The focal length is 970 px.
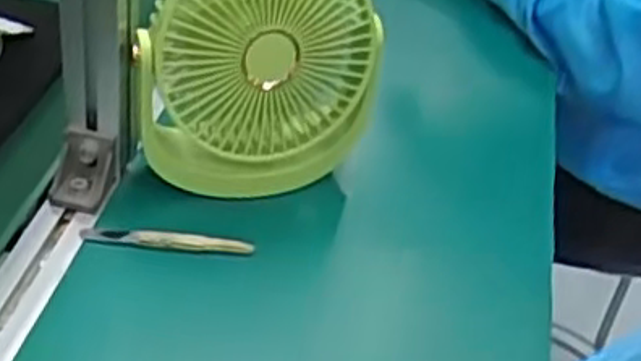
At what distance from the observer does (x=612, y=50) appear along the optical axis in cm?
87.0

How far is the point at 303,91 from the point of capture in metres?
0.665

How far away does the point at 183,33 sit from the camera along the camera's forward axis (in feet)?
2.048

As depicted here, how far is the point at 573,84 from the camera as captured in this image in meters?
0.921

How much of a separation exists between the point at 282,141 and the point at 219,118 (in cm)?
6.2

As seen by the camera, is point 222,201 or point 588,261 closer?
point 222,201

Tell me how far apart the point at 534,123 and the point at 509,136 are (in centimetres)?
2.8

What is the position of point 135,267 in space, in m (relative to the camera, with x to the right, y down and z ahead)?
(-0.120, 0.057, 0.624)

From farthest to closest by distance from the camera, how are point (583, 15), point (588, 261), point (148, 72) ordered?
1. point (588, 261)
2. point (583, 15)
3. point (148, 72)

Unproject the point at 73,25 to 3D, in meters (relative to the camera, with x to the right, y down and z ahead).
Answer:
(-0.164, -0.103, 0.637)

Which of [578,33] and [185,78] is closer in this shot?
[185,78]

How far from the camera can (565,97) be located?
934mm

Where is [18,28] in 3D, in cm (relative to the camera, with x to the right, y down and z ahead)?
(-25.4, -12.8, 80.2)

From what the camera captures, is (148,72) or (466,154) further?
(466,154)

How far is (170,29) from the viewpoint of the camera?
619 millimetres

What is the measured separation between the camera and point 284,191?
0.699 meters

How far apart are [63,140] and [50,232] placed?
6.6cm

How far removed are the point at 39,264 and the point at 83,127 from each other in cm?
10.1

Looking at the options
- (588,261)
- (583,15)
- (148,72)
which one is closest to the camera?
(148,72)

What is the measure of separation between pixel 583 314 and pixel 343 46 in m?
1.115

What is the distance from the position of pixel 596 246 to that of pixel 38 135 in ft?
2.258

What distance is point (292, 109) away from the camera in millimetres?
687

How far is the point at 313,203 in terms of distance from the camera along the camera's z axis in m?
0.711
